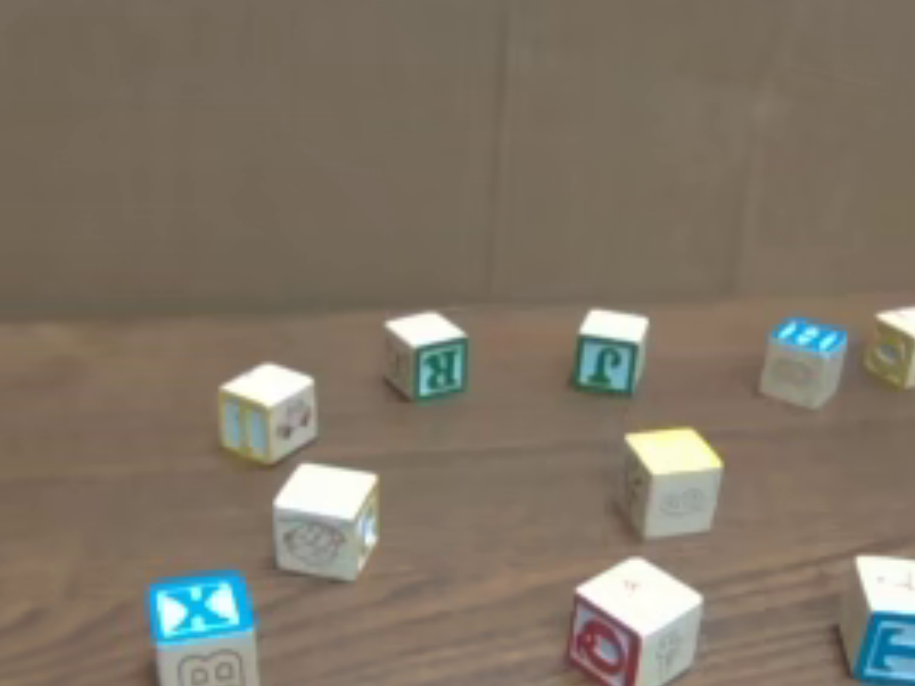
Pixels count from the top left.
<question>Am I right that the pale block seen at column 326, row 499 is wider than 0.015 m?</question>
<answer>Yes.</answer>
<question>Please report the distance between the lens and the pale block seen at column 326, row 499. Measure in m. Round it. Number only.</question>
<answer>0.39</answer>
